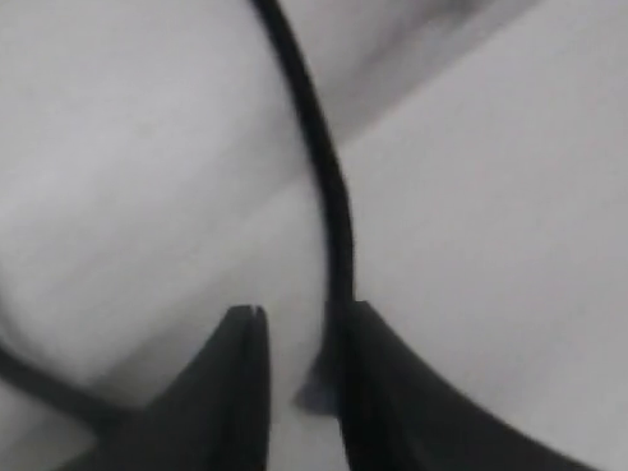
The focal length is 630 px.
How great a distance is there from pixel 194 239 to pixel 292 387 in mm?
52

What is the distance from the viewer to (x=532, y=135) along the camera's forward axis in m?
0.21

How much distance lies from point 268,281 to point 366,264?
0.101 ft

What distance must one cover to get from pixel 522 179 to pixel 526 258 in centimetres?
2.6

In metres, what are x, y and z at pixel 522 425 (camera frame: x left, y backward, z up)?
(-0.067, -0.207, -0.061)

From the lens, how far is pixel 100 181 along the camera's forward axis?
16.9 centimetres

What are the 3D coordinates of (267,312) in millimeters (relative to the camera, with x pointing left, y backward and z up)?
(14, -182, -22)

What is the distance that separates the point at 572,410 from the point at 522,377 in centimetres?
2.2

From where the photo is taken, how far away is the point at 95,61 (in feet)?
0.56

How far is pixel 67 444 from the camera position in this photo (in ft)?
0.55

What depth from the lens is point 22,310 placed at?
16.3 cm

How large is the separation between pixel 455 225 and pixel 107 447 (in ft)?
0.49

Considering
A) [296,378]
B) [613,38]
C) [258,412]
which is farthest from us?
[613,38]

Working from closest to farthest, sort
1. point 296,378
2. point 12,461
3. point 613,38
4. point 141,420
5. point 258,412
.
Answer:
point 141,420 → point 258,412 → point 12,461 → point 296,378 → point 613,38

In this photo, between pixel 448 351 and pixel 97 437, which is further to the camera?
pixel 448 351

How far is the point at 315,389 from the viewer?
0.609ft

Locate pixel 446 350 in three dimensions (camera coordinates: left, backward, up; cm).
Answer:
(-4.1, -19.9, -3.6)

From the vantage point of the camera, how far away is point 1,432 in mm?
162

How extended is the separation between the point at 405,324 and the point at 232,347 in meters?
0.11

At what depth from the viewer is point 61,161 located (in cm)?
16.7

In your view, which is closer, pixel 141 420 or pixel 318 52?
pixel 141 420

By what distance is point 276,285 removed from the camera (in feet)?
0.60

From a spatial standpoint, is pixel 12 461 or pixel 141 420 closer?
pixel 141 420
